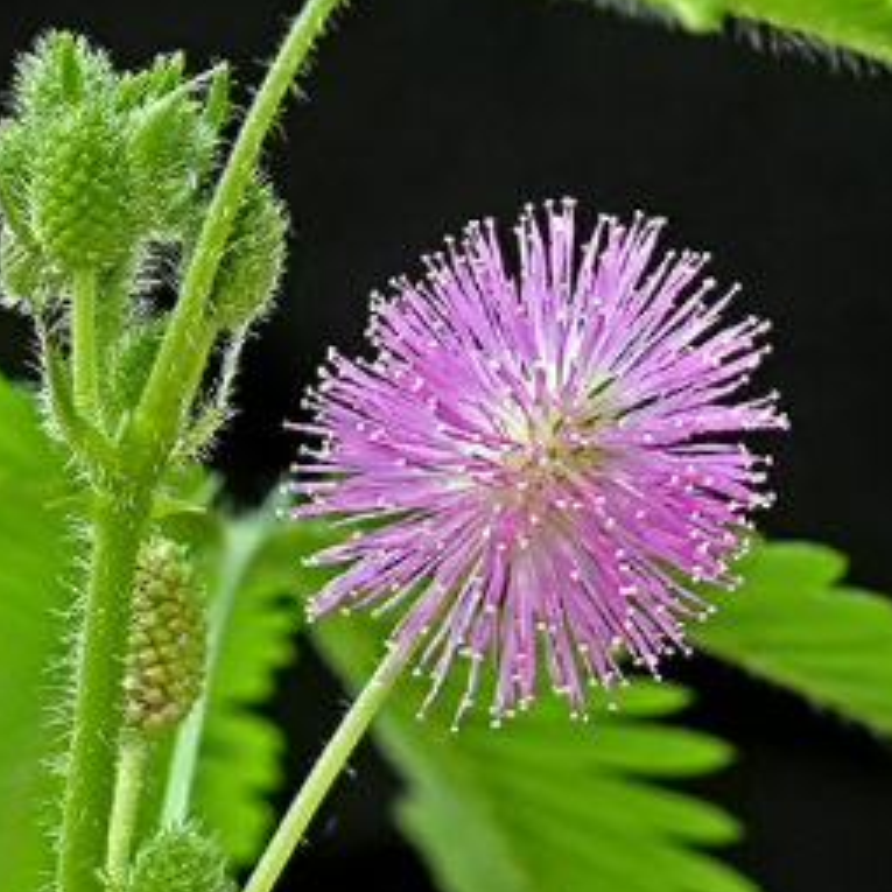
**What's the depth of the surface at (x=841, y=638) in this frame?
A: 39.1 centimeters
B: 71.6 centimeters
C: 21.3 centimeters
D: 131.2 centimeters**
C

**please estimate depth for the surface at (x=176, y=393)
A: 7.3 centimeters
B: 15.4 centimeters
C: 1.6 centimeters
D: 3.5 centimeters**
B

**Depth to the green seed pod at (x=166, y=641), please.
A: 32.4 centimeters
B: 11.7 centimeters
C: 16.5 centimeters
D: 23.1 centimeters**
C

**Tell me how far it is between the surface at (x=557, y=330) and the green stem at (x=89, y=872).
A: 5.9 centimeters
B: 2.9 centimeters**
B

**Not the pixel distance, the real one: how far is the green seed pod at (x=166, y=641) from the flower head at (x=540, y=456), in centimetres?**
1.6 centimeters

**If I'm looking through this camera, how far away is the flower head at (x=540, y=456)?
A: 16.5 centimeters
B: 30.7 centimeters**
A

**How far is the surface at (x=176, y=393) away from the surface at (x=669, y=487), in centimetres?**
2.2 centimeters

**Camera-to-surface at (x=557, y=330) range?
A: 16.8 centimeters
B: 34.4 centimeters**
A

